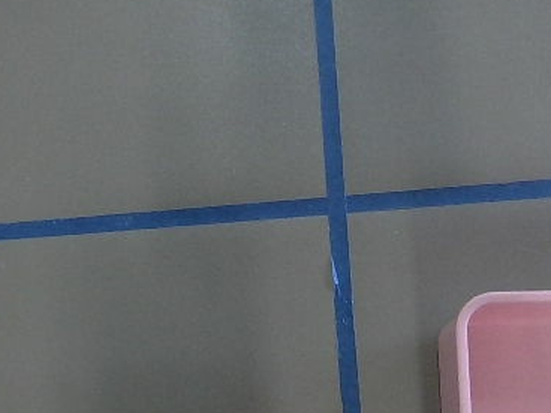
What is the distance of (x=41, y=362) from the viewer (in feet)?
1.254

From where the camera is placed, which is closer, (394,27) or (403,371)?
(403,371)

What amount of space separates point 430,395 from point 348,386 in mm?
44

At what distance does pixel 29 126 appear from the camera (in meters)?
0.407

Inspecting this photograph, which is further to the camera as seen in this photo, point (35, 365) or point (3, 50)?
point (3, 50)

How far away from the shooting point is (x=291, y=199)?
389 millimetres

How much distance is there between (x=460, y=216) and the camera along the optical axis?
38.1 cm

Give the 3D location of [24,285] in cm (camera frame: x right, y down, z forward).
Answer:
(-14.4, 4.5, 39.1)

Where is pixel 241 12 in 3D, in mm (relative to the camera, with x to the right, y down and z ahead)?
(-20, -111, 410)

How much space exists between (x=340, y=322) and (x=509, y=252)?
3.85 inches

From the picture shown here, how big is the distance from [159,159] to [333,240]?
10.9 centimetres

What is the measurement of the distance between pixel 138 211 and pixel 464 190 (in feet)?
0.596

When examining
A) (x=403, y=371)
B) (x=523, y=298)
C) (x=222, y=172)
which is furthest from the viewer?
(x=222, y=172)

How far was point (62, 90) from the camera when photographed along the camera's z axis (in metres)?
0.409

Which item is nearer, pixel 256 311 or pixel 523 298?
pixel 523 298

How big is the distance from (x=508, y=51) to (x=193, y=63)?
0.576ft

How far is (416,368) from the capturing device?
368 mm

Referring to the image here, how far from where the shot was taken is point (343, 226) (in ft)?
1.259

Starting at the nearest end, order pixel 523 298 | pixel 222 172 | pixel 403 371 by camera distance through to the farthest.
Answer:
pixel 523 298, pixel 403 371, pixel 222 172

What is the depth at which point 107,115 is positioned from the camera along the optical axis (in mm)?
405

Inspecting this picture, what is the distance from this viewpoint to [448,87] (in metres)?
0.393

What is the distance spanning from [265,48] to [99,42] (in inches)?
3.87

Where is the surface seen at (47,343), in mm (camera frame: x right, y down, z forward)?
(-130, 78, 384)
